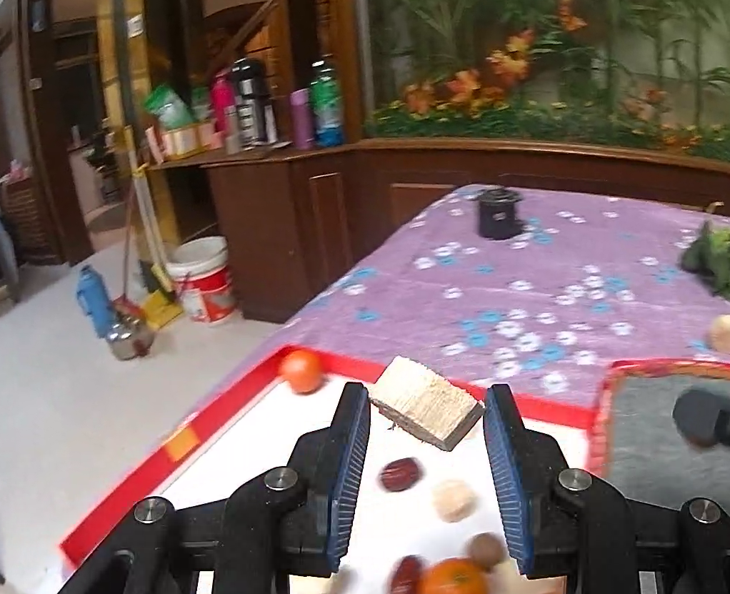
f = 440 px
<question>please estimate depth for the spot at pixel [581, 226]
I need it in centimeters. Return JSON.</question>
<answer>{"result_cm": 61.5}</answer>
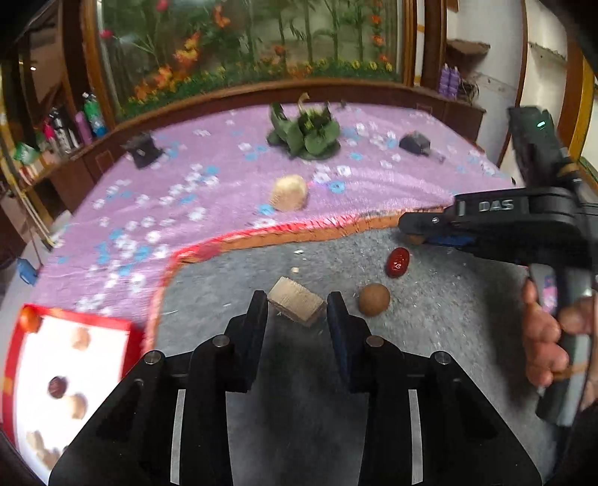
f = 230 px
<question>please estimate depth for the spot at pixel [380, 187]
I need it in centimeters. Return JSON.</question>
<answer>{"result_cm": 27.3}</answer>
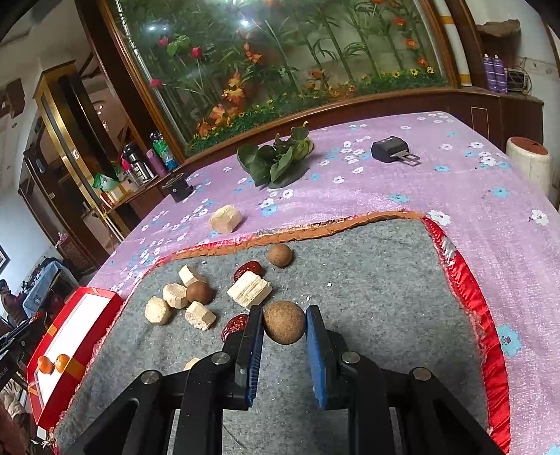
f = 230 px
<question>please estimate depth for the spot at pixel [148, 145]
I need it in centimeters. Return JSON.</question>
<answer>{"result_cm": 148.5}</answer>
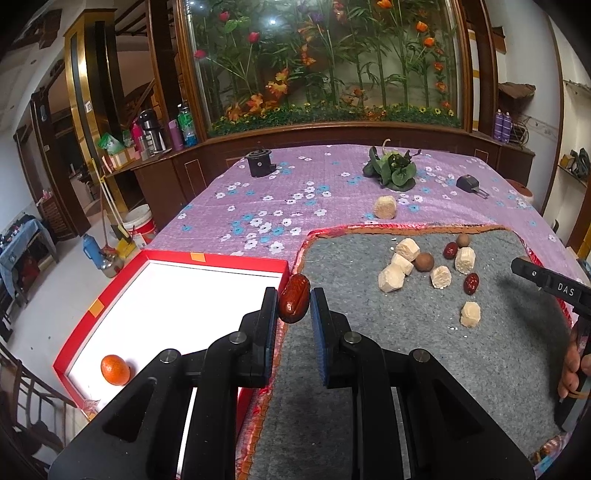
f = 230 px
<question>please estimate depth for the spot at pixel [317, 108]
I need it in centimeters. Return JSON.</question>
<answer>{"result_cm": 124.3}</answer>
